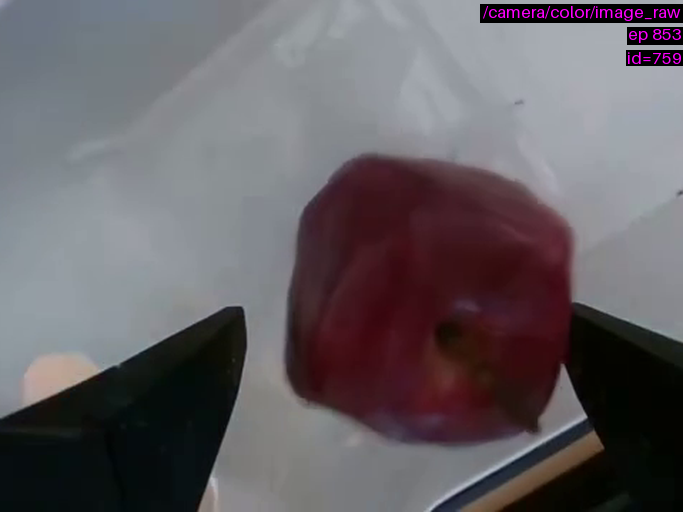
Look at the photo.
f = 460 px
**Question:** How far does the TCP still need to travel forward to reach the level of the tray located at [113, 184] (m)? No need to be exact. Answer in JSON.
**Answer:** {"value_m": 0.06}

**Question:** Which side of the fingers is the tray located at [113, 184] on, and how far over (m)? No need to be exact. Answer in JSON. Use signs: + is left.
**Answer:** {"left_m": 0.09}

